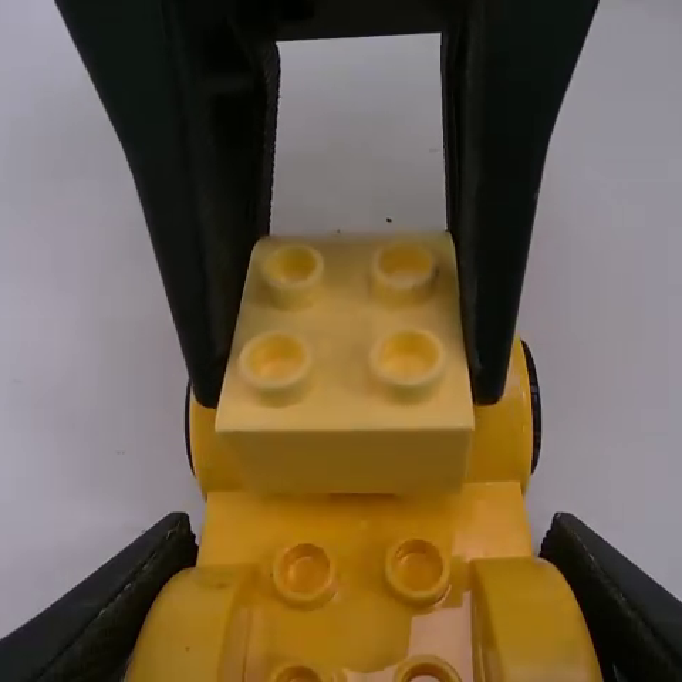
Straight-line range from the fingertips to the pale yellow block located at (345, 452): 2.7cm.
